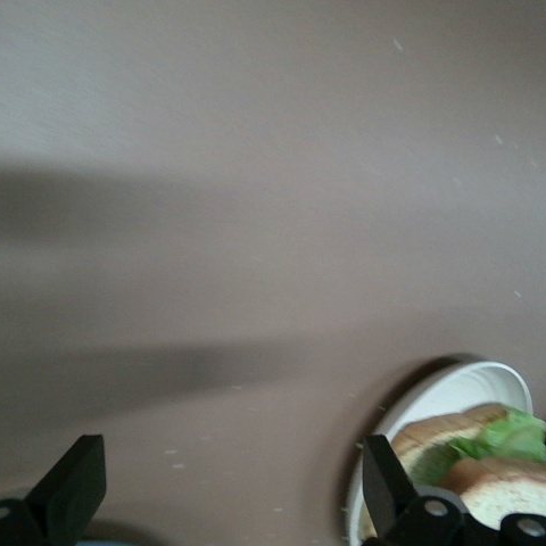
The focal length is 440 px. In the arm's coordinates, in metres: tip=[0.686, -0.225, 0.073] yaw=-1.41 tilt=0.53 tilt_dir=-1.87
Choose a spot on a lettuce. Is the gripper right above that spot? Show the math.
Lettuce: pixel (515, 437)
Spot straight below the gripper: (170, 352)
Offset right in the image ≈ 0.272 m
Offset up in the image ≈ -0.133 m
Image right, in the arm's axes = (cos(yaw), sin(yaw)) = (cos(-1.41), sin(-1.41)) = (0.160, -0.987)
Image up, in the arm's axes = (-sin(yaw), cos(yaw)) = (0.987, 0.160)
Move = offset right · image right + offset up · image up = 0.272 · (0.160, -0.987) + (-0.133) · (0.987, 0.160) = (-0.088, -0.290) m
Target = tip + move = (0.686, -0.225) + (-0.088, -0.290) = (0.598, -0.515) m
Length of the move = √((-0.088)² + (-0.290)²) = 0.303 m
Lined up (within 0.02 m)? 0.303 ≥ 0.02, so no
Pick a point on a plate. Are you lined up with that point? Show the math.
Plate: pixel (457, 387)
Spot straight below the gripper: (170, 352)
Offset right in the image ≈ 0.230 m
Offset up in the image ≈ -0.089 m
Image right, in the arm's axes = (cos(yaw), sin(yaw)) = (cos(-1.41), sin(-1.41)) = (0.160, -0.987)
Image up, in the arm's axes = (-sin(yaw), cos(yaw)) = (0.987, 0.160)
Move = offset right · image right + offset up · image up = 0.230 · (0.160, -0.987) + (-0.089) · (0.987, 0.160) = (-0.051, -0.241) m
Target = tip + move = (0.686, -0.225) + (-0.051, -0.241) = (0.635, -0.466) m
Length of the move = √((-0.051)² + (-0.241)²) = 0.246 m
Lined up (within 0.02 m)? 0.246 ≥ 0.02, so no
